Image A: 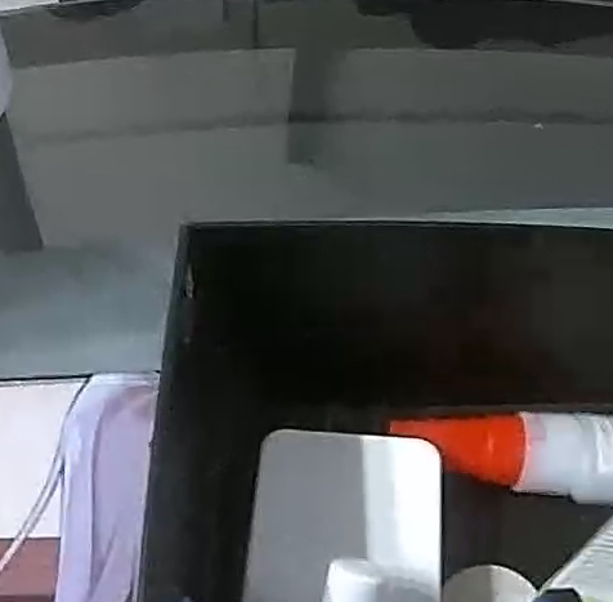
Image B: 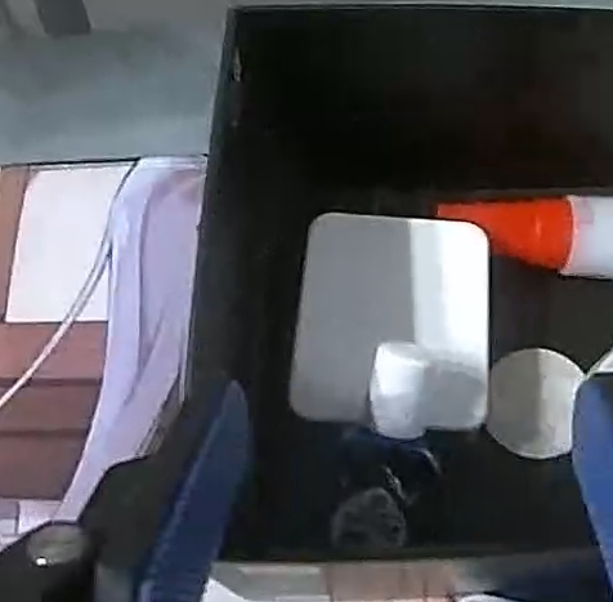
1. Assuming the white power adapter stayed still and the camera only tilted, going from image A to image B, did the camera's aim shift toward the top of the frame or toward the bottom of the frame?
toward the bottom of the frame
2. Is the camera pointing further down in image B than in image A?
yes
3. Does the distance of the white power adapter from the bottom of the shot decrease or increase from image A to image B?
increase
